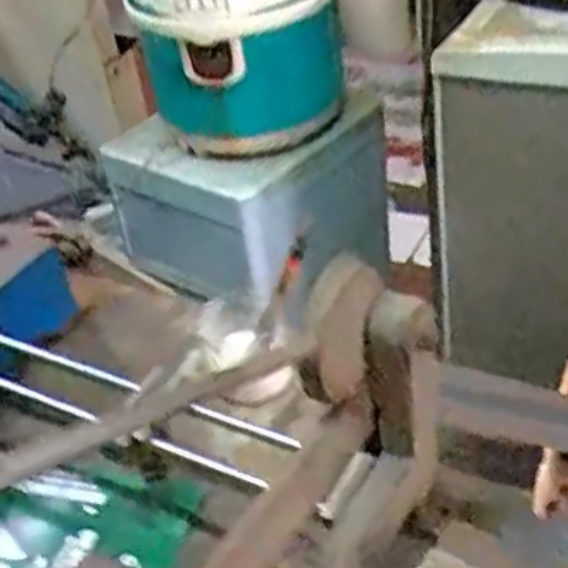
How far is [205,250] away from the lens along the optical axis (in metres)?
1.373

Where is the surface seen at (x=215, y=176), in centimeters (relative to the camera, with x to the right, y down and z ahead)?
(-9.0, -14.1, 123.9)

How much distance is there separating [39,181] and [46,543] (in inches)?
24.10

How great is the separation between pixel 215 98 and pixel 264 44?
0.093 metres

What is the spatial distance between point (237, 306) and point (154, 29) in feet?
1.106

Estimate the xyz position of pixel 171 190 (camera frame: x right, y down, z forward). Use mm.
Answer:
(-152, -125, 1274)

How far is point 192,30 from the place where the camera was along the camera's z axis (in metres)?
1.058

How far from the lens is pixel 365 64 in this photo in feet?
8.066

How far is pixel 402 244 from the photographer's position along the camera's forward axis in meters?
2.219

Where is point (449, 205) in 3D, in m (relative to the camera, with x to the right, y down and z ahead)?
(0.188, -0.089, 1.052)

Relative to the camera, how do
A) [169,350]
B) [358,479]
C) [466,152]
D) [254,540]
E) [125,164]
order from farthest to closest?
[125,164], [169,350], [466,152], [358,479], [254,540]

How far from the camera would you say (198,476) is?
2.893 feet

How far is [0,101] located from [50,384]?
6.580ft

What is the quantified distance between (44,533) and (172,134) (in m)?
0.549

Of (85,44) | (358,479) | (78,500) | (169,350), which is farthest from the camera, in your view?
(85,44)

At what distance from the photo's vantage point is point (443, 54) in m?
0.925

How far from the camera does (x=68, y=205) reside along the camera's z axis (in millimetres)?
1405

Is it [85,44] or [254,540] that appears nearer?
[254,540]

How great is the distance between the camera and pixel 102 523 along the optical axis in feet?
2.946

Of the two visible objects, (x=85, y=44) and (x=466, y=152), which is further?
(x=85, y=44)

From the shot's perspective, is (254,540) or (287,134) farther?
(287,134)

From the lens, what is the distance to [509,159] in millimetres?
981

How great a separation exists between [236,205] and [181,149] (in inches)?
3.99
